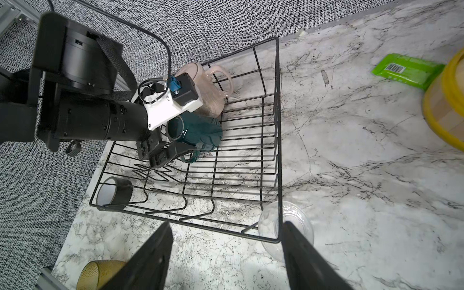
range to the green packet from gripper tips: 415 mm.
gap fingertips the dark teal mug at (200, 135): 250 mm.
the tall pale pink mug at (212, 103) sideways distance from gripper: Left 36 mm.
